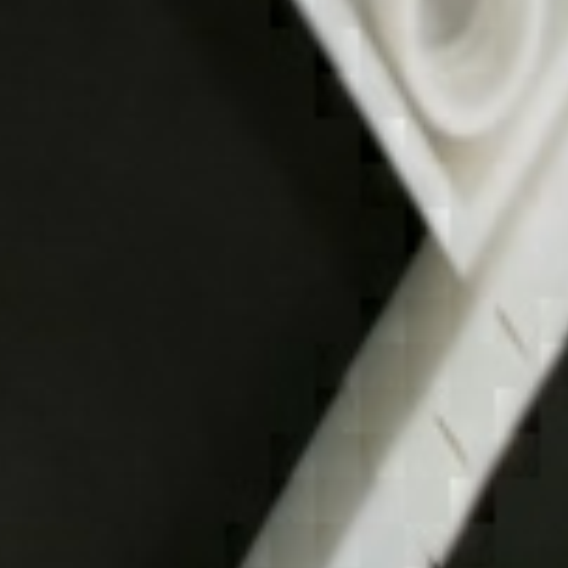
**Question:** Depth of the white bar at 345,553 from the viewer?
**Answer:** 21.0 cm.

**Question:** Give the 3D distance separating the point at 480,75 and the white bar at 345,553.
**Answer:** 7.0 cm.

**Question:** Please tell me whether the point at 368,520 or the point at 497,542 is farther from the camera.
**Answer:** The point at 497,542.

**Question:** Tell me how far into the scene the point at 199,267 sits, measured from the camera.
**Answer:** 21.9 cm.

